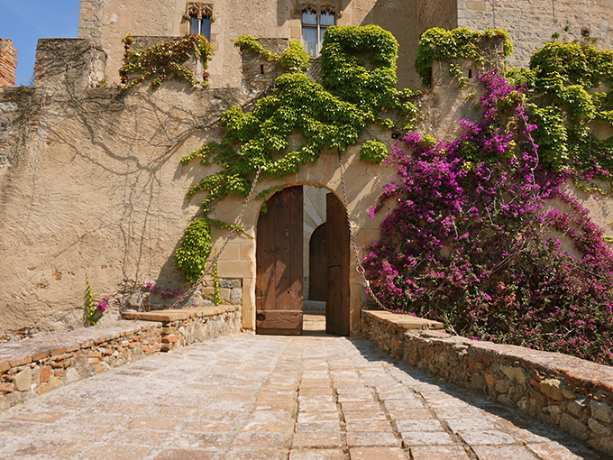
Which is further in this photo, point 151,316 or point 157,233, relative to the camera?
point 157,233

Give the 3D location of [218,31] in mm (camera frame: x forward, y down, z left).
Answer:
(10820, -4734, 2098)

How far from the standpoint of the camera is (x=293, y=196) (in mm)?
7567

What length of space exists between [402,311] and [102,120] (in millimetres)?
5680

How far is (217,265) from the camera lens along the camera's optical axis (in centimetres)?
712

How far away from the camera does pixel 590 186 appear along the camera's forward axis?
7.27 metres

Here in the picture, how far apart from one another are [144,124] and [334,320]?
14.9 ft

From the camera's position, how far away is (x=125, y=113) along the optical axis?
7.46m

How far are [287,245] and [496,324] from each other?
3.33m

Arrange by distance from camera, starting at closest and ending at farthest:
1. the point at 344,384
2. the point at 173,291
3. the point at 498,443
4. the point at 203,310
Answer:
the point at 498,443, the point at 344,384, the point at 203,310, the point at 173,291

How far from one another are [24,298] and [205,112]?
13.4 feet

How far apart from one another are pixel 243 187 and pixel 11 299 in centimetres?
406

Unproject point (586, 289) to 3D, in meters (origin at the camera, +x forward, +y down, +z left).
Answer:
(6.71, 0.85, -4.05)

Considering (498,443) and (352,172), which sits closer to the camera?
(498,443)

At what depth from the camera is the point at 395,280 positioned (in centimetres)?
682

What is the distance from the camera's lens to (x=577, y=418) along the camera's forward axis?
241 cm

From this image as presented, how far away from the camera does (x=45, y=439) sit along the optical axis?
2283 mm

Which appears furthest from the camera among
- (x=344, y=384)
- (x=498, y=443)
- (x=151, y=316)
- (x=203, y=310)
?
(x=203, y=310)

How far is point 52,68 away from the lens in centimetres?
748

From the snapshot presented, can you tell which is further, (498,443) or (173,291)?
(173,291)

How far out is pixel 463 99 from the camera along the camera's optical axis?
296 inches

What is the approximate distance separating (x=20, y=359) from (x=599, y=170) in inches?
315

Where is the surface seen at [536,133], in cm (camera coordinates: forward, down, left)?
(728, -153, -363)
